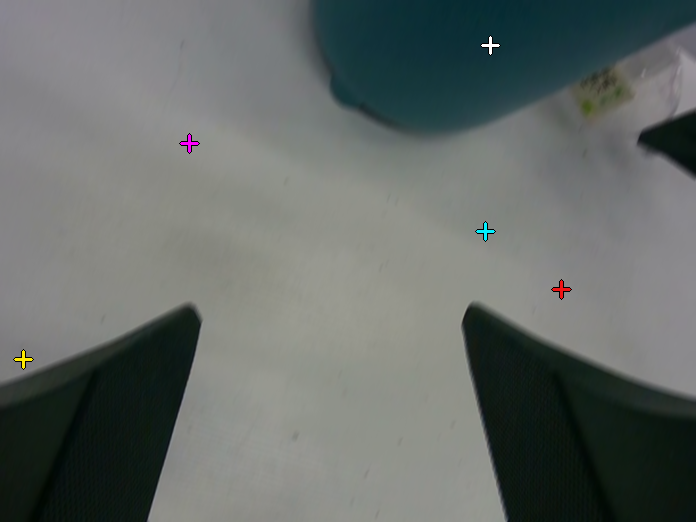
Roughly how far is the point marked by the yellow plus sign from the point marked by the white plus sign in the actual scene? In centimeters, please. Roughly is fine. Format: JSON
{"value_cm": 32}
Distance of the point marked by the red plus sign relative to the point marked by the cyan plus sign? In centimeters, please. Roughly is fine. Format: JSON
{"value_cm": 10}
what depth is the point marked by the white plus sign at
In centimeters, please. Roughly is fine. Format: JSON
{"value_cm": 23}
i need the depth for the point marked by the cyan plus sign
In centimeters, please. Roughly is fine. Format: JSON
{"value_cm": 40}
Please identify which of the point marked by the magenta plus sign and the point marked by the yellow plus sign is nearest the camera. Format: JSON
{"value": "point marked by the yellow plus sign"}
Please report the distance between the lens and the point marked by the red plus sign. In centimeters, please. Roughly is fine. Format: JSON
{"value_cm": 43}
